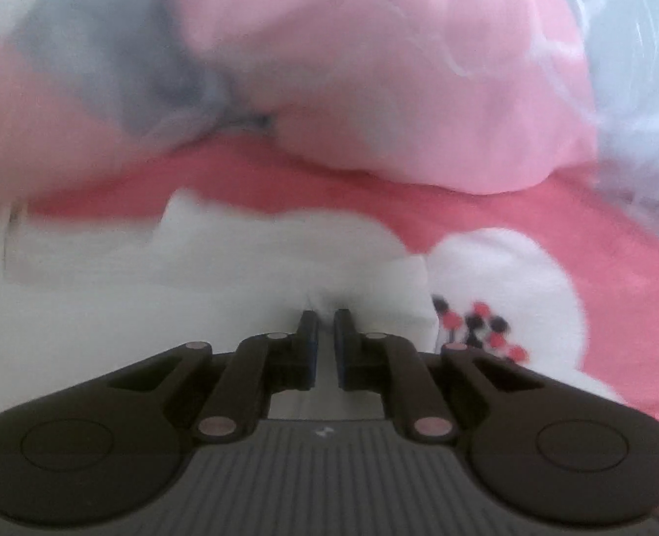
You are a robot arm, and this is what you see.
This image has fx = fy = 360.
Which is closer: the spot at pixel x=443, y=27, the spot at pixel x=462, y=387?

the spot at pixel x=462, y=387

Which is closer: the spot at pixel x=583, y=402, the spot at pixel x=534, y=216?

the spot at pixel x=583, y=402

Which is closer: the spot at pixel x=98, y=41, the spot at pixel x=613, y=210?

the spot at pixel x=98, y=41

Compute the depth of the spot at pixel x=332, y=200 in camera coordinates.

roughly 219 mm

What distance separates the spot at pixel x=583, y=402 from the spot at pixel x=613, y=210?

roughly 221 mm

